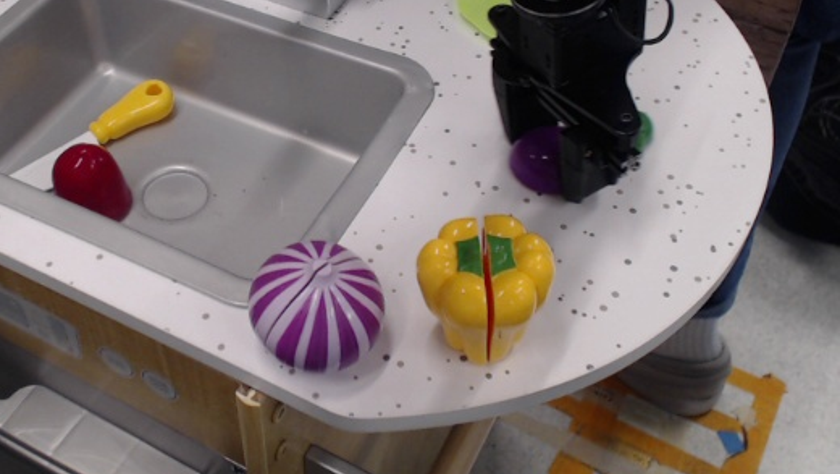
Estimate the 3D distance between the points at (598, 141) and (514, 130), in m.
0.07
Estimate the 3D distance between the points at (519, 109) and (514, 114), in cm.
0.3
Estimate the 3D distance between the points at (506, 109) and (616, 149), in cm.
7.2
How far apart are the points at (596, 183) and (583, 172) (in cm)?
3.1
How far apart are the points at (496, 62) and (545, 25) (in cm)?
6.0
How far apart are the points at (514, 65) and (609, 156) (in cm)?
6.9
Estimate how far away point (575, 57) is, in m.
0.42
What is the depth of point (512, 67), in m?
0.47
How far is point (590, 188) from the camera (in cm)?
46.1
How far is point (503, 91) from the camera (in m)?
0.47
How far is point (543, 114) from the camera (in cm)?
49.1
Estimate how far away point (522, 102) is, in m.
0.48
